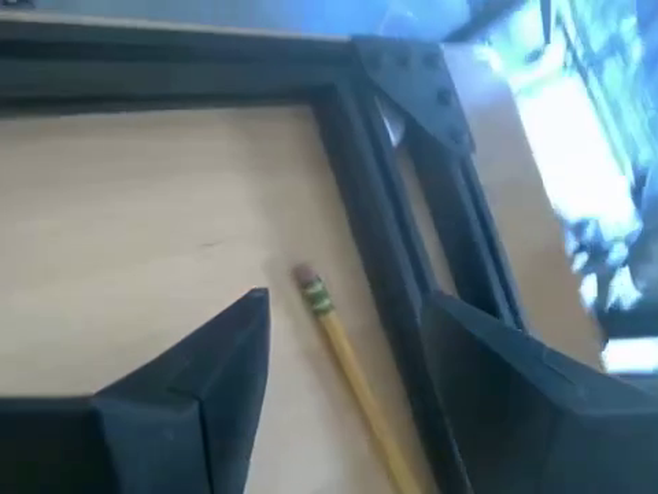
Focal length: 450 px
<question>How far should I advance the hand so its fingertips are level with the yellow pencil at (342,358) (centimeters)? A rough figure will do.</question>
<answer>roughly 5 centimeters</answer>
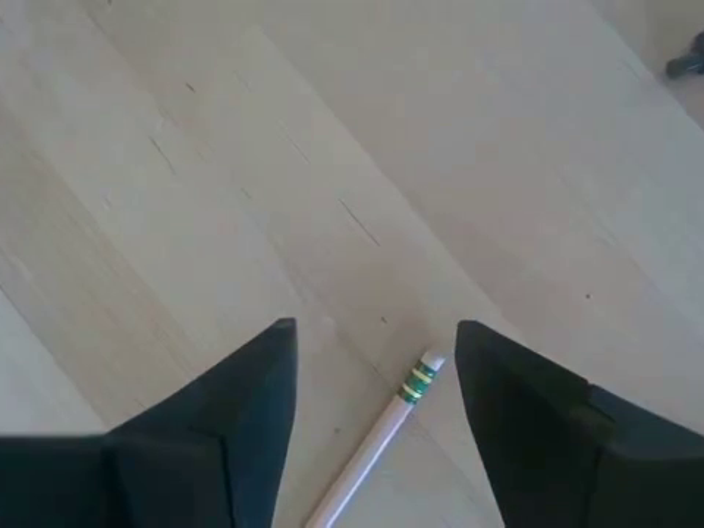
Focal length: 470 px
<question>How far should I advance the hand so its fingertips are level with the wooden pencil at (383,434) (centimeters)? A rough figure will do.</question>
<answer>roughly 4 centimeters</answer>
